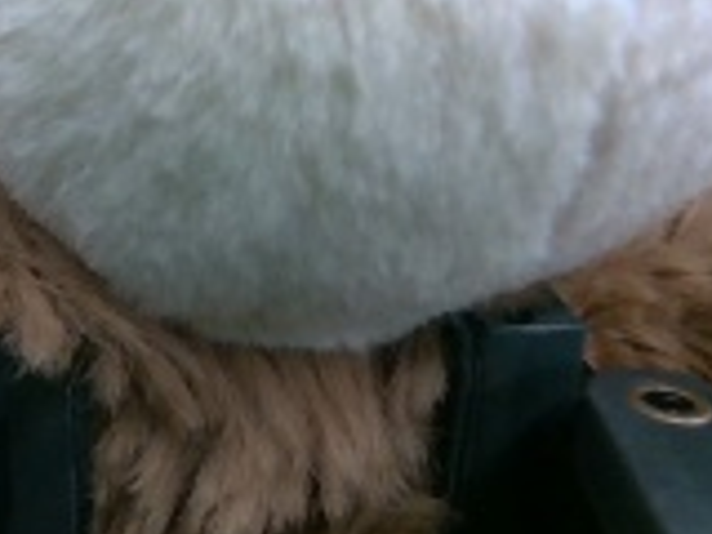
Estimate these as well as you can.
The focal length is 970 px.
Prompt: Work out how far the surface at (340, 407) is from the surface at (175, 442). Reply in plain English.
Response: Roughly 14 millimetres in a straight line.

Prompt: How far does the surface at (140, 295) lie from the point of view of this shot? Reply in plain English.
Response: Looks like 75 millimetres.

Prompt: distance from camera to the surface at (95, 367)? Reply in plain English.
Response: Depth: 75 millimetres.

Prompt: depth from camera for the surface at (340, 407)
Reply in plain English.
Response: That's 82 millimetres.

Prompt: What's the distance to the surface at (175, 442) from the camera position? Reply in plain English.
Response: It's roughly 78 millimetres from the lens.

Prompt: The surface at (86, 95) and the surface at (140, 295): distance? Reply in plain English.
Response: Straight line: 18 millimetres.

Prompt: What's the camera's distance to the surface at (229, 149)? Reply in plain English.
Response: It's roughly 66 millimetres from the lens.

